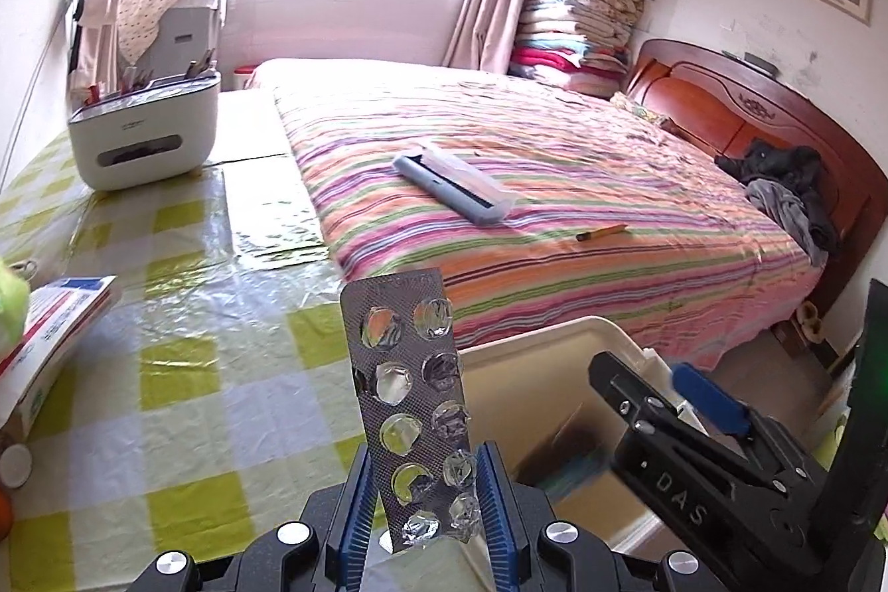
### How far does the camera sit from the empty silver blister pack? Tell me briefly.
Around 121 millimeters.

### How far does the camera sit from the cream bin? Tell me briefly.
Around 309 millimeters.

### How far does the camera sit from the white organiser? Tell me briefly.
Around 322 millimeters.

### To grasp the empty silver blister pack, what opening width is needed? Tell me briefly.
The empty silver blister pack: about 32 millimeters.

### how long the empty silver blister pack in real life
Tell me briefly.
About 83 millimeters, I think.

